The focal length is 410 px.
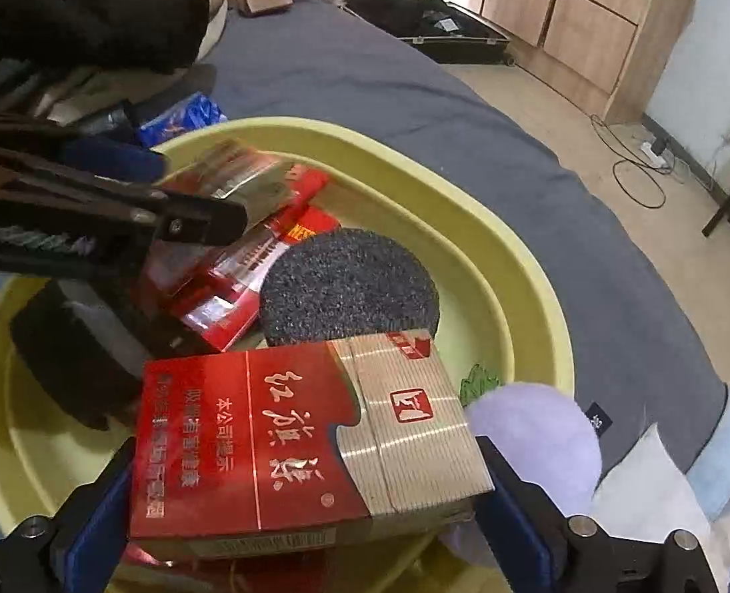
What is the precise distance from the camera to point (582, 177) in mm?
1213

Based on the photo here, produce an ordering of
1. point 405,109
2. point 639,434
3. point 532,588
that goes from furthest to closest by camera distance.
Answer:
point 405,109, point 639,434, point 532,588

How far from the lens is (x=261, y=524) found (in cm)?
7.9

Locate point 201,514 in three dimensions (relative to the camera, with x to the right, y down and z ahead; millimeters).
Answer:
(-35, 49, 78)

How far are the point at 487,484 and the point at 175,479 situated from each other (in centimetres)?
7.5

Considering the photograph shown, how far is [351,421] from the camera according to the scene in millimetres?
102

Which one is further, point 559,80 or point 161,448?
point 559,80

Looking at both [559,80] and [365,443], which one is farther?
[559,80]

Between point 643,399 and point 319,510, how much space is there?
0.715 ft

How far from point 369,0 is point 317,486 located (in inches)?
80.34

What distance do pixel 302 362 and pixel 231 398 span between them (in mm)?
22

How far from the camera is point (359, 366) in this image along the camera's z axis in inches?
4.50

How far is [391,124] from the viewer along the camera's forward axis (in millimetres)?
344

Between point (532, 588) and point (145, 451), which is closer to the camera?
point (532, 588)

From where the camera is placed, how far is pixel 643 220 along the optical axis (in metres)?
1.155

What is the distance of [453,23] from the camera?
1486mm

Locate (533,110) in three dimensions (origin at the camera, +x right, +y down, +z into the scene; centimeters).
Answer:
(67.0, -71.5, 140.7)

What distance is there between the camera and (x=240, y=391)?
10.5cm

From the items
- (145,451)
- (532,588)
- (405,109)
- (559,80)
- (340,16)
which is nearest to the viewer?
(532,588)

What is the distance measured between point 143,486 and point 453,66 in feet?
5.968

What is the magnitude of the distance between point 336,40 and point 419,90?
0.162m

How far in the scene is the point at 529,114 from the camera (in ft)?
4.543

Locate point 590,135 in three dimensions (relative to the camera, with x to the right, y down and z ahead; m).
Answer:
(0.909, -0.637, 1.386)
